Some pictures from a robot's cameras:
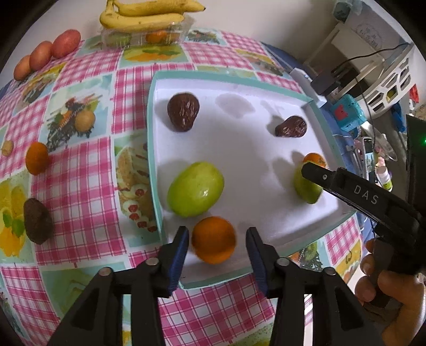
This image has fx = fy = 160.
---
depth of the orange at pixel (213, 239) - 0.116 m
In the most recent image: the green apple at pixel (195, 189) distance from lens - 0.120 m
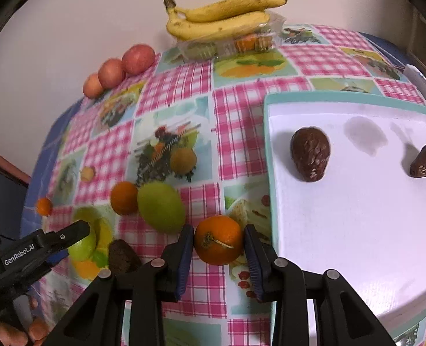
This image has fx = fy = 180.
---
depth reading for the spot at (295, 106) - 0.157 m
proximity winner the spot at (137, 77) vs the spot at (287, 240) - the spot at (287, 240)
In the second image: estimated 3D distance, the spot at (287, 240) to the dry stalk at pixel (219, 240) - 0.058 m
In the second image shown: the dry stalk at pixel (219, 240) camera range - 0.104 m
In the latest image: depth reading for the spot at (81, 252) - 0.148 m
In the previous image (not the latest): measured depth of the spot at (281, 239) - 0.171 m
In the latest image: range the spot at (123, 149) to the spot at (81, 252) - 0.148 m
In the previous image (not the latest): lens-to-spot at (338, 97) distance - 0.400 m
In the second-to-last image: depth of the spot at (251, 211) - 0.169 m
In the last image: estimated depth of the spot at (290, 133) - 0.158 m
